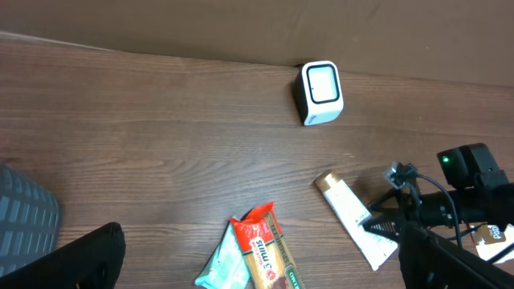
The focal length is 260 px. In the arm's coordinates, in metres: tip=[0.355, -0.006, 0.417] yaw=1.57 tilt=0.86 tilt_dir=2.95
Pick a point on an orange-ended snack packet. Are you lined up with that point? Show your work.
Orange-ended snack packet: at (268, 258)
Going straight down, the gripper lands at: (206, 247)
Offset right in the picture: about 0.111 m
Offset up in the picture: about -0.018 m
Picture right, in the arm's axes = (cos(yaw), sin(yaw)) = (cos(1.57), sin(1.57)) = (0.001, 1.000)
Picture up, in the arm's axes = (-sin(yaw), cos(yaw)) = (-1.000, 0.001)
Move = offset right * picture right + offset up * picture up = 0.111 * (0.001, 1.000) + (-0.018) * (-1.000, 0.001) = (0.018, 0.111) m
Goal = tip + move = (0.355, -0.006) + (0.018, 0.111) = (0.373, 0.105) m
Distance to move = sqrt(0.018^2 + 0.111^2) = 0.112 m
Lined up (within 0.02 m)? 0.112 >= 0.02, so no
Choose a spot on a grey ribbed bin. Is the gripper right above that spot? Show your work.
Grey ribbed bin: at (29, 205)
Going straight down, the gripper lands at: (206, 247)
Offset right in the picture: about -0.241 m
Offset up in the picture: about 0.048 m
Picture right, in the arm's axes = (cos(yaw), sin(yaw)) = (cos(1.57), sin(1.57)) = (0.001, 1.000)
Picture up, in the arm's axes = (-sin(yaw), cos(yaw)) = (-1.000, 0.001)
Move = offset right * picture right + offset up * picture up = -0.241 * (0.001, 1.000) + 0.048 * (-1.000, 0.001) = (-0.048, -0.241) m
Goal = tip + move = (0.355, -0.006) + (-0.048, -0.241) = (0.307, -0.247) m
Distance to move = sqrt((-0.048)^2 + (-0.241)^2) = 0.246 m
Lined up (within 0.02 m)? 0.246 >= 0.02, so no
